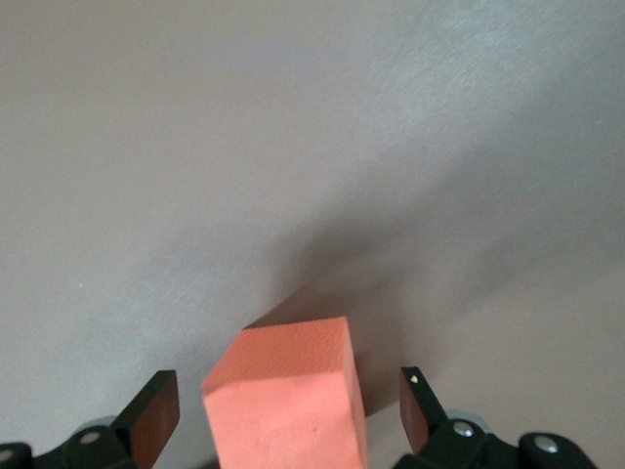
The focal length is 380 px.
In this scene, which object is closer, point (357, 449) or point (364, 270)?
point (357, 449)

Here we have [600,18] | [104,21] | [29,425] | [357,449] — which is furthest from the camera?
[29,425]

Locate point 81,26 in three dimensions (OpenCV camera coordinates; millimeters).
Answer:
(-120, -107, 192)

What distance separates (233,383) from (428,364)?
11.0 cm

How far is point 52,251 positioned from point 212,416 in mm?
145

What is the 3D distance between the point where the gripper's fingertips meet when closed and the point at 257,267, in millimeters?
61

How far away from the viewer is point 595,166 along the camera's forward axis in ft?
0.584

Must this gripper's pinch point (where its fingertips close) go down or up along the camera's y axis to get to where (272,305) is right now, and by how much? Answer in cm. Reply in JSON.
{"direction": "up", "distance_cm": 2.2}

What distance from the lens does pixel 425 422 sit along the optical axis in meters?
0.115

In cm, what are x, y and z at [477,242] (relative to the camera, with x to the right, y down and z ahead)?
(8.1, 0.3, 18.9)

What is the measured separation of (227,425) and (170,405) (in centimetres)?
2.3

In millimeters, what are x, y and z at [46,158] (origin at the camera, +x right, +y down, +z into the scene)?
(-147, -42, 205)

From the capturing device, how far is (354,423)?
0.138 meters

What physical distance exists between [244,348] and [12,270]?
151mm

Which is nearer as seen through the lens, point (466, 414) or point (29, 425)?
point (466, 414)

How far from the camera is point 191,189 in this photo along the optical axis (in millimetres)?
199

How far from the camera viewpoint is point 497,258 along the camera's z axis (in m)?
0.189

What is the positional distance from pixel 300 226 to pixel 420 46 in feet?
0.342

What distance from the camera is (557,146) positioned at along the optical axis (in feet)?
0.585

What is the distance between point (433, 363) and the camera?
200mm

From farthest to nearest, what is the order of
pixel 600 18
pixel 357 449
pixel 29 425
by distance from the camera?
pixel 29 425, pixel 600 18, pixel 357 449

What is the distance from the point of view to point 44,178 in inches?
8.12

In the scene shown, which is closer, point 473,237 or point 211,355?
point 473,237

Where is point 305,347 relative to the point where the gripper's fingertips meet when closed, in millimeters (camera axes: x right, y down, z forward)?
(7, -11, 1)

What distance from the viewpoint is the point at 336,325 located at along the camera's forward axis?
0.188 meters

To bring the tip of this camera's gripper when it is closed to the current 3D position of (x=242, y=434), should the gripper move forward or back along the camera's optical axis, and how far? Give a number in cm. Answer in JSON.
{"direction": "back", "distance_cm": 2.4}

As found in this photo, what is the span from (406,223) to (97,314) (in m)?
0.181
